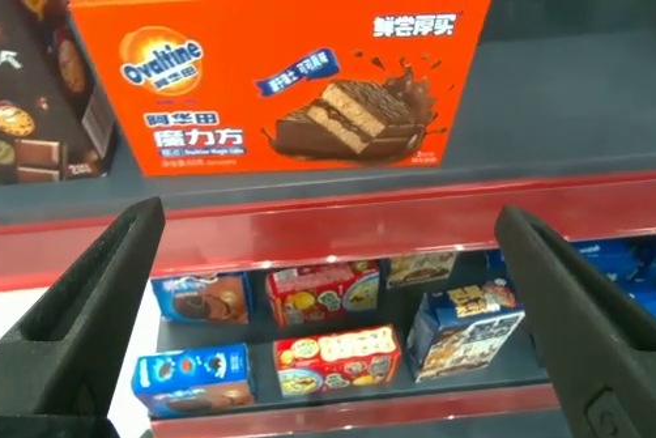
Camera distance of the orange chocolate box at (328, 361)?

18.7 inches.

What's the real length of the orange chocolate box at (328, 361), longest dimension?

5.5 inches.

